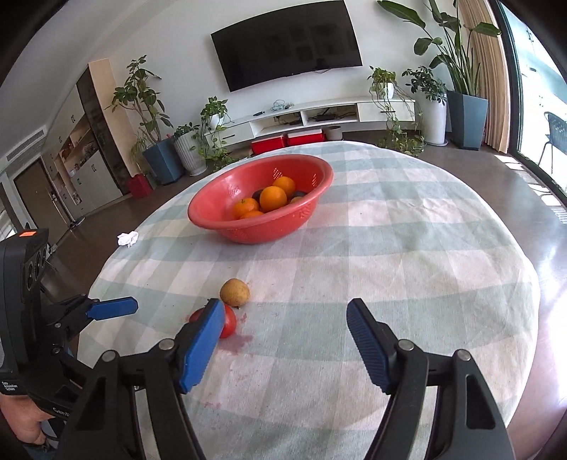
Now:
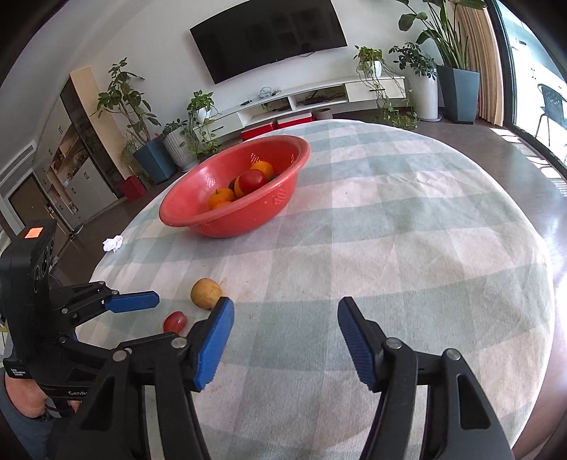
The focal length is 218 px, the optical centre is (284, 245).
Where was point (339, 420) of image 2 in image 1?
[355, 402]
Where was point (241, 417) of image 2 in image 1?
[267, 402]
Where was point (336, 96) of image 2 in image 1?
[347, 114]
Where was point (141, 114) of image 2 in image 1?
[155, 114]
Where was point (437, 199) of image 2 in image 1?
[439, 224]
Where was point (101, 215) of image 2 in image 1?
[104, 209]
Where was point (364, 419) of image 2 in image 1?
[376, 401]
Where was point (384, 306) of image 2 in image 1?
[392, 310]
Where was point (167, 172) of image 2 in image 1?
[175, 174]
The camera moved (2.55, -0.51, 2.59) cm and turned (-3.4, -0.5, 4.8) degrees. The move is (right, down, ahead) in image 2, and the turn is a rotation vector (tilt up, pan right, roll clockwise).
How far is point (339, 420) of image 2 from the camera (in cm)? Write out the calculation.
Same point in image 1: (355, 402)
Lens distortion: too large to triangulate
Depth ≈ 9.0 cm
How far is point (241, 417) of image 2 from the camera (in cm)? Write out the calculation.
Same point in image 1: (267, 402)
Lens distortion: too large to triangulate
Depth ≈ 10.6 cm
